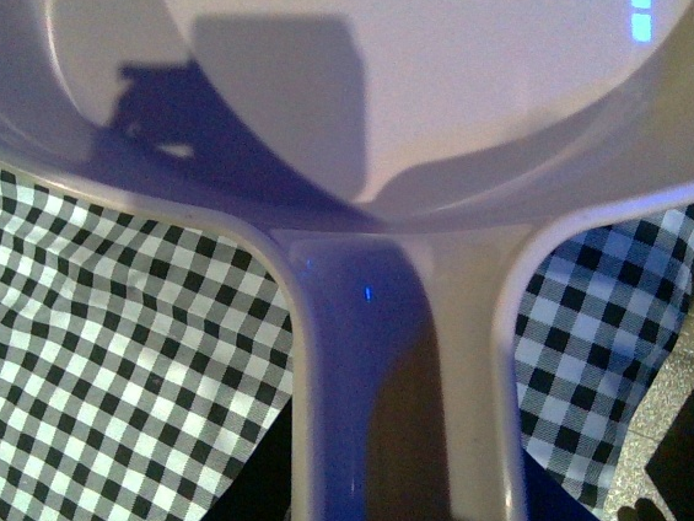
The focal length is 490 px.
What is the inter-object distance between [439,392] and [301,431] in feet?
0.07

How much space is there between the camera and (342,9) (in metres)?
0.15

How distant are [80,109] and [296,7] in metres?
0.07

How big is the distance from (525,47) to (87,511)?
0.30m

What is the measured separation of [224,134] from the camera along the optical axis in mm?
149

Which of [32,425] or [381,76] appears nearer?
[381,76]

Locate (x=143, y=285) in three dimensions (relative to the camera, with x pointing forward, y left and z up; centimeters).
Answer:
(26.4, 11.2, -1.4)

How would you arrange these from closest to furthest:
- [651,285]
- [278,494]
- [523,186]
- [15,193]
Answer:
[278,494] → [523,186] → [651,285] → [15,193]

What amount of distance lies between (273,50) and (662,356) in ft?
0.74

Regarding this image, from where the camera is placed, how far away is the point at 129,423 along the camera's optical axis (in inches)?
10.11

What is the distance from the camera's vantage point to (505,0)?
144 millimetres

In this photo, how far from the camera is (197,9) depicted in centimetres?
15.1

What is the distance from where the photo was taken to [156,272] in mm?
263

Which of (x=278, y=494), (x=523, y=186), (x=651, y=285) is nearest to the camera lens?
(x=278, y=494)

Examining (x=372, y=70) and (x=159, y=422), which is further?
(x=159, y=422)

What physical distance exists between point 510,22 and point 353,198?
0.07 metres

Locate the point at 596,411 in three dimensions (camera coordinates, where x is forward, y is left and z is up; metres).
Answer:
(0.226, -0.115, -0.070)

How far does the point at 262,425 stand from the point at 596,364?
0.16m

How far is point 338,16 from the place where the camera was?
0.482 feet

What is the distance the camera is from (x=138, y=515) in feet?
0.82

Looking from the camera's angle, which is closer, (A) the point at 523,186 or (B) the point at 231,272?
(A) the point at 523,186

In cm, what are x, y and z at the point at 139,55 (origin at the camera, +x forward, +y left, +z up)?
(15.3, 6.5, 6.4)

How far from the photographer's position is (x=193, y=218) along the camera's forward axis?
0.255ft
